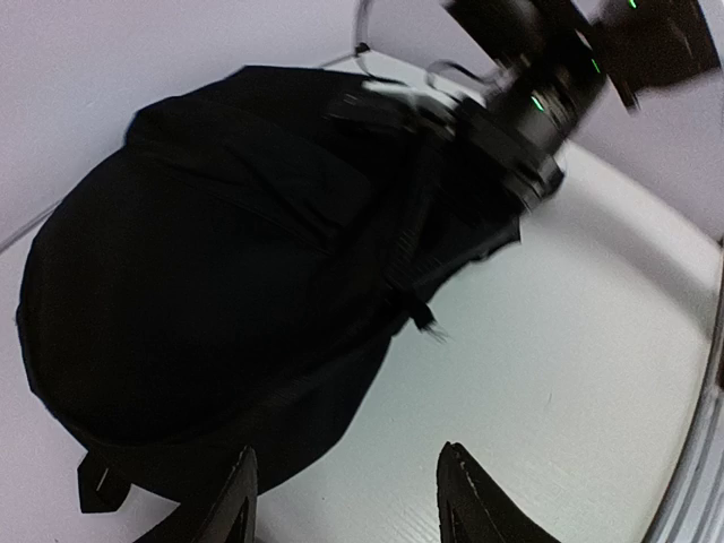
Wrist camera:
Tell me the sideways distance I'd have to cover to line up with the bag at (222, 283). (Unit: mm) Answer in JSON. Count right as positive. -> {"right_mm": -78}
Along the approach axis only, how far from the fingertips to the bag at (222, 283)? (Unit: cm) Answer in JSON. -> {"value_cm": 13.2}
